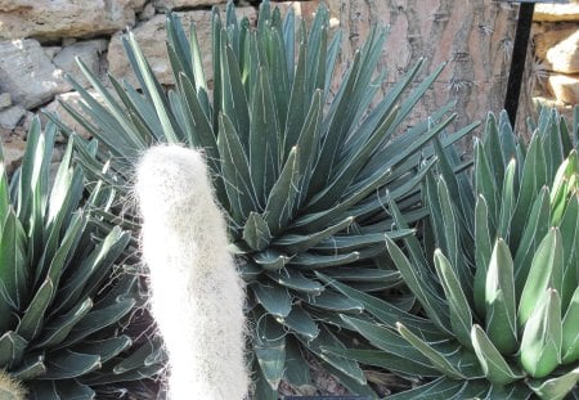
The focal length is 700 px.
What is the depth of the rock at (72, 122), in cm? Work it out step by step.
Opposite edges: (45, 106), (90, 135)
True span: about 21.1 cm
Span in pixels = sqrt((90 - 45)^2 + (135 - 106)^2) = 54 px
Depth = focal length * true span / span in pixels = 700 * 21.1 / 54 = 273.5 cm
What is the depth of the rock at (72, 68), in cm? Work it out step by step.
Opposite edges: (53, 61), (100, 61)
True span: about 19.0 cm
Span in pixels = 100 - 53 = 47 px
Depth = focal length * true span / span in pixels = 700 * 19.0 / 47 = 283.0 cm
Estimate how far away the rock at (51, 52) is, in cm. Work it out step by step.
Opposite edges: (42, 47), (61, 47)
True span: about 7.5 cm
Span in pixels = 61 - 42 = 19 px
Depth = focal length * true span / span in pixels = 700 * 7.5 / 19 = 276.3 cm
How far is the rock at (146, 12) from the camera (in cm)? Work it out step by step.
Opposite edges: (137, 18), (154, 6)
True span: about 8.5 cm
Span in pixels = sqrt((154 - 137)^2 + (18 - 6)^2) = 21 px
Depth = focal length * true span / span in pixels = 700 * 8.5 / 21 = 283.3 cm
